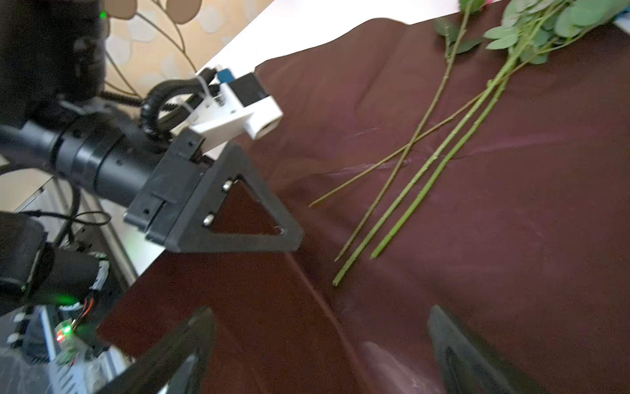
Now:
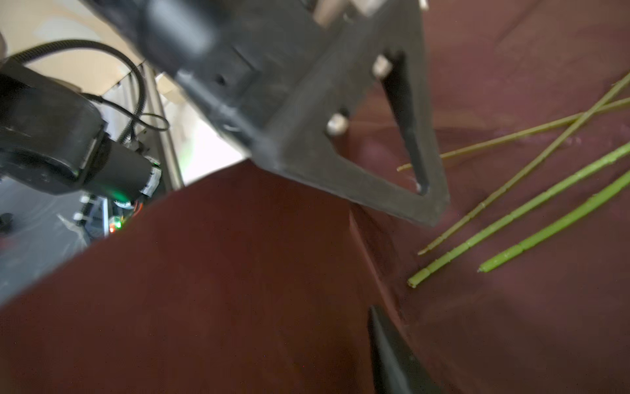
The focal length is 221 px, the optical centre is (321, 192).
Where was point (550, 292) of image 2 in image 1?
[413, 257]
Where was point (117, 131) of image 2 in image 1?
[53, 236]
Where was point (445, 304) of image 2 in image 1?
[358, 289]
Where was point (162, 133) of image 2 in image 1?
[104, 226]
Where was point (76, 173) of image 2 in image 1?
[23, 288]
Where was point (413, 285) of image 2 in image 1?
[336, 284]
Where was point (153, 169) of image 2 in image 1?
[100, 263]
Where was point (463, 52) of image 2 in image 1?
[338, 116]
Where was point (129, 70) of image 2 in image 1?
[53, 174]
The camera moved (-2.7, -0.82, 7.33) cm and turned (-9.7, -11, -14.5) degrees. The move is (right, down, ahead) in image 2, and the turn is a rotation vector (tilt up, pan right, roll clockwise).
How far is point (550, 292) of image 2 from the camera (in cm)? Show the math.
Same point in image 1: (413, 257)
Lens distortion: small
Without the rotation = (413, 257) rotated by (9.7, 11, 14.5) degrees = (445, 250)
Disparity in x = 445 - 550 = -105 px
Pixels from centre = 445 - 321 = 124 px
Depth = (focal length × move right - pixels from centre × move ahead) / disparity = (221 × (-2.7) - 124 × 7.33) / (-105) = (-596.7 - 908.92) / (-105) = -1505.62 / (-105) = 14.3 cm
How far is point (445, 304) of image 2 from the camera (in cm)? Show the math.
Same point in image 1: (358, 289)
Lens distortion: small, but non-square pixels can throw off triangulation
Estimated depth ≈ 15.9 cm
